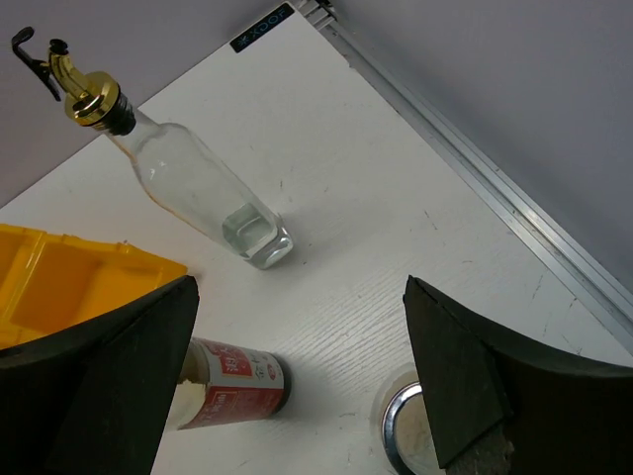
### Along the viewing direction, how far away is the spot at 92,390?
8 centimetres.

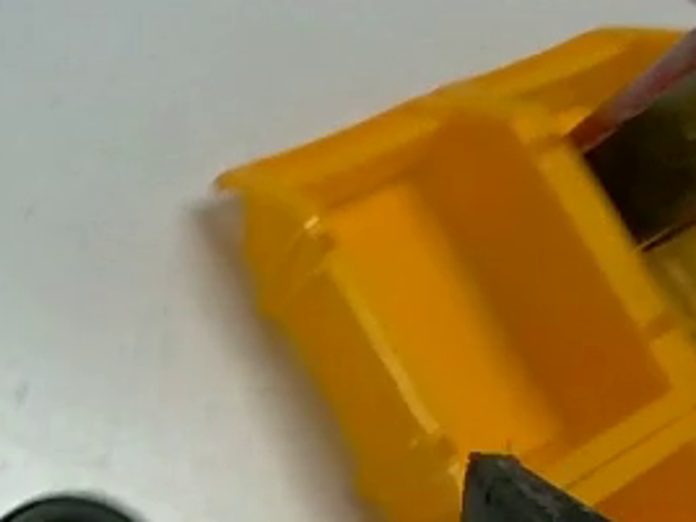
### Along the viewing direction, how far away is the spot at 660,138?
44 centimetres.

